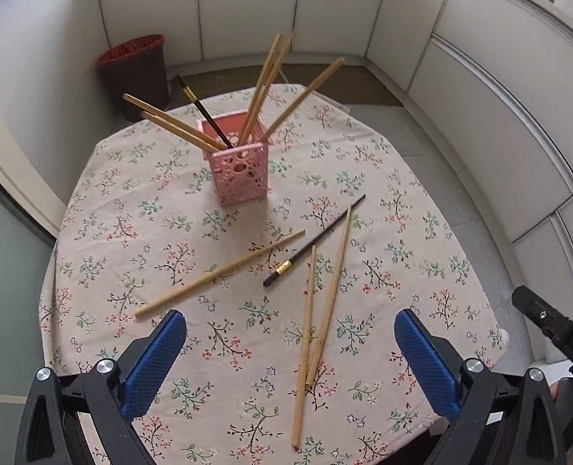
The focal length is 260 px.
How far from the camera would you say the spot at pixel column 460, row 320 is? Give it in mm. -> Roughly 283mm
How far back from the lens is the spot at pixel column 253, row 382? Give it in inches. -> Roughly 9.4in
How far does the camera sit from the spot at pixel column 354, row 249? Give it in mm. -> Roughly 325mm
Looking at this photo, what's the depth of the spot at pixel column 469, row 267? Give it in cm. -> Roughly 32.5cm
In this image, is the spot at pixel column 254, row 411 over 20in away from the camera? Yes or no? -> No
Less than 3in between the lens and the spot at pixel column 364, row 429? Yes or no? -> No
